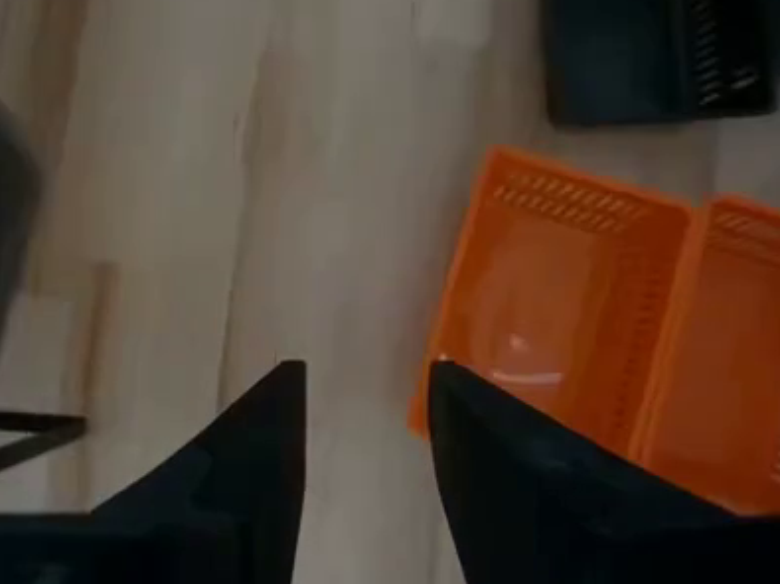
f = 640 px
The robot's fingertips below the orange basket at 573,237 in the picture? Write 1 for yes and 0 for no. 1.
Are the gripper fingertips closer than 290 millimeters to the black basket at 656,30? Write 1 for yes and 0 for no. 0
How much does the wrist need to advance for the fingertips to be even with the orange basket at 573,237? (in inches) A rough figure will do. 10 inches.
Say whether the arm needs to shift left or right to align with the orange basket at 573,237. Right.
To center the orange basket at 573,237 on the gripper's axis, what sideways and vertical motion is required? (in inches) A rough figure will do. Right: 6 inches, then down: 2 inches.
